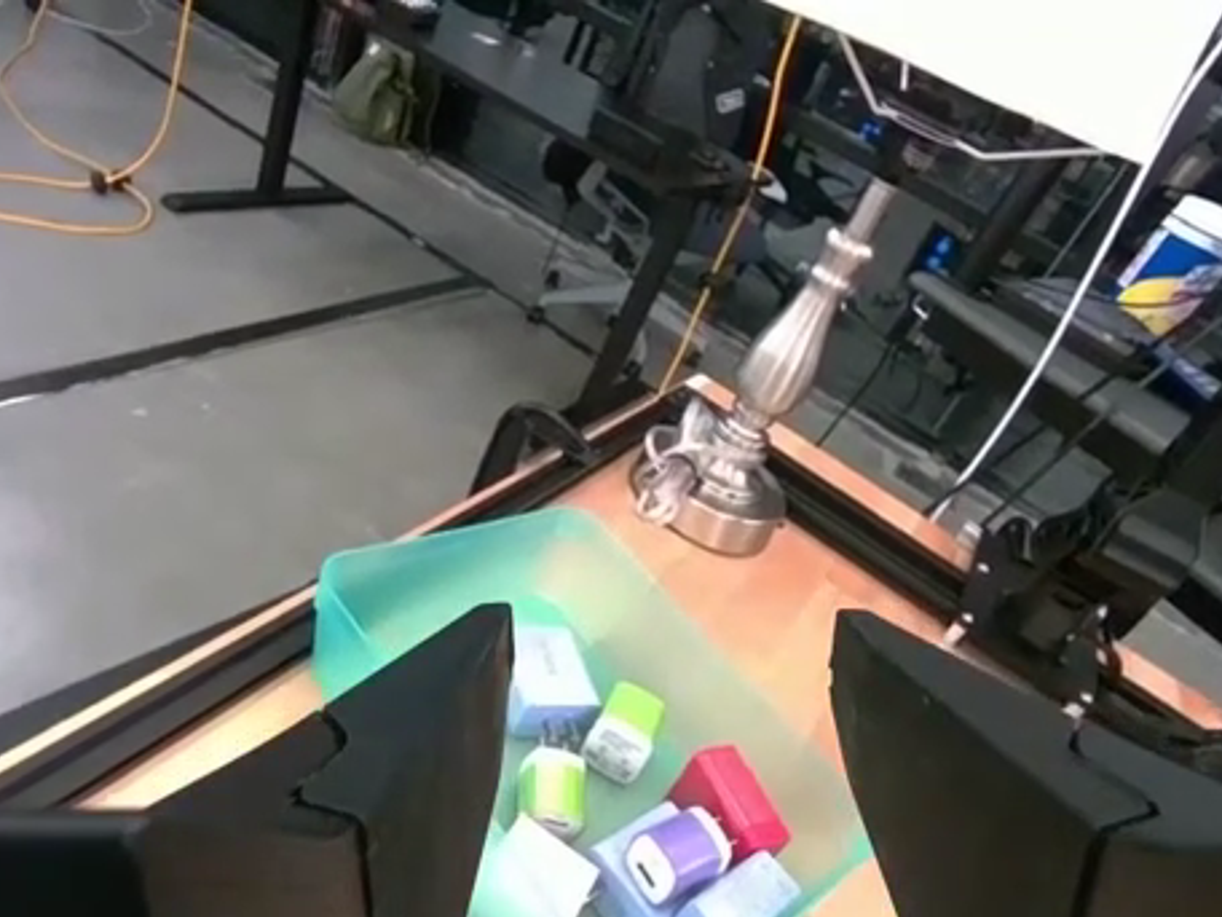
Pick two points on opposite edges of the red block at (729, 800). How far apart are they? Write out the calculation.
Real size ≈ 5.7 cm
Endpoints: (691, 762), (778, 849)
Size in the image = √((778 - 691)² + (849 - 762)²) = 123 px
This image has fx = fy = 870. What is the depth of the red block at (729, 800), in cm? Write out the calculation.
Depth = focal length · real size / size in the image = 870 · 5.7 / 123 = 40.3 cm
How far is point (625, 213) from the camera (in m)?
2.90
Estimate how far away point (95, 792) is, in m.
0.35
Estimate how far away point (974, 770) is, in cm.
7.3
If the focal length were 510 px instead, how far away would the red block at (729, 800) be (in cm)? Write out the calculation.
Depth = focal length · real size / size in the image = 510 · 5.7 / 123 = 23.6 cm
